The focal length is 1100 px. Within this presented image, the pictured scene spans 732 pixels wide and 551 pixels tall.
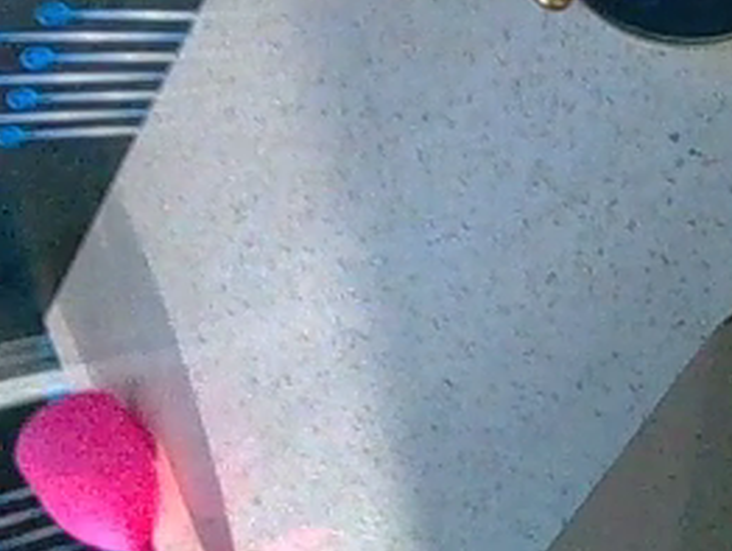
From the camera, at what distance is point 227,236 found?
642 millimetres

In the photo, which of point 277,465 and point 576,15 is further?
point 277,465

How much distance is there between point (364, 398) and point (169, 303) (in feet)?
0.686

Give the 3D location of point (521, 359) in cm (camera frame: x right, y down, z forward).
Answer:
(6.5, 3.5, 46.0)

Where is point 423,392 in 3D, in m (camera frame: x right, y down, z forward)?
(0.027, 0.055, 0.518)

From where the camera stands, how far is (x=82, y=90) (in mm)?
653

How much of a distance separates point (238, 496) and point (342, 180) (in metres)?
0.239

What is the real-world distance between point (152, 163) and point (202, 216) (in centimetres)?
6.6

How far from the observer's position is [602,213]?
0.412 meters

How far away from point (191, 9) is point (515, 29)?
0.258 m

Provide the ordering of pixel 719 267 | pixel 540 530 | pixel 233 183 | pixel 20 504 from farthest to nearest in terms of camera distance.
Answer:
pixel 20 504 > pixel 233 183 > pixel 540 530 > pixel 719 267

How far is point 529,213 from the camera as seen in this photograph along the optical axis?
17.43 inches

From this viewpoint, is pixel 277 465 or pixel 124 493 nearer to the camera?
pixel 277 465

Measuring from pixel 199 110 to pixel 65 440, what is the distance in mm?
247

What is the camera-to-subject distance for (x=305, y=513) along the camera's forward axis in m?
0.622

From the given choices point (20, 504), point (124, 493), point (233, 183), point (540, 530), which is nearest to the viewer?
point (540, 530)

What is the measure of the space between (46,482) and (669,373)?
0.474 m

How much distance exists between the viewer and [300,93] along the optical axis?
0.558 metres

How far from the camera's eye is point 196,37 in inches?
24.88

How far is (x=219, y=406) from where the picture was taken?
682mm

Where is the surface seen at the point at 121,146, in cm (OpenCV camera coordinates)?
(-16.2, -8.5, 72.4)

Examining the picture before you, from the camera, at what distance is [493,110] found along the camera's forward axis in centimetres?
44.9

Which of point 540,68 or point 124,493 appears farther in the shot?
point 124,493
